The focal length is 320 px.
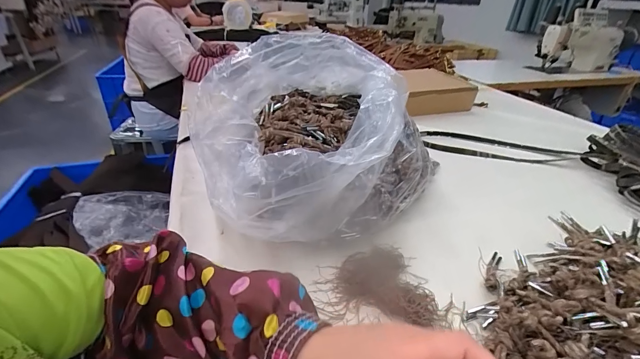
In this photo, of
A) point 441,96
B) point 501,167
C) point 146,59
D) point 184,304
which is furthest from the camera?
point 146,59

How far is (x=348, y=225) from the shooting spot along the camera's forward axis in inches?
18.19

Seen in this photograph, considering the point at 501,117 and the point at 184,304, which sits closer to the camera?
the point at 184,304

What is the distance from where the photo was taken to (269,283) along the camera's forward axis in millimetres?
255

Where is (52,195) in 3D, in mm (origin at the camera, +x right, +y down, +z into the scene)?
(-1004, 61, 1189)

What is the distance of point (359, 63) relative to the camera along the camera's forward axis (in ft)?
1.650

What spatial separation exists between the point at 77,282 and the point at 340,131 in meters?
0.377

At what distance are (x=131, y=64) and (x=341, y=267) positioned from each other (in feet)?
4.751

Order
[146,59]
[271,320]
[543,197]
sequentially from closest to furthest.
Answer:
[271,320]
[543,197]
[146,59]

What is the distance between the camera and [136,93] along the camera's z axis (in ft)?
4.709

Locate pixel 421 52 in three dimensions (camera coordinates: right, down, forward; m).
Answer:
(0.446, -0.556, 1.387)

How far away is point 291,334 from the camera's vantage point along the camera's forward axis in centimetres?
22.6

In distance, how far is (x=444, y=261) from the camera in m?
0.481

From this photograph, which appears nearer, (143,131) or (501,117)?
(501,117)

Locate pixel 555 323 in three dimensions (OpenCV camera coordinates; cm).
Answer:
(22.7, 13.9, 30.5)

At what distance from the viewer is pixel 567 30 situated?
1.534m

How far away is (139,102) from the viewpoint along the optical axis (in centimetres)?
145.7

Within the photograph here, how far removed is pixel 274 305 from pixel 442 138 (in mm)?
762

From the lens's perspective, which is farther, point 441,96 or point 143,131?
point 143,131

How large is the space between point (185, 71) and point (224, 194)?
3.544 ft

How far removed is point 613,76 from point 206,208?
7.305 ft

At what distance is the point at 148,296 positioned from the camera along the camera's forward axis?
295 mm

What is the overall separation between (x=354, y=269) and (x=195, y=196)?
0.316 meters
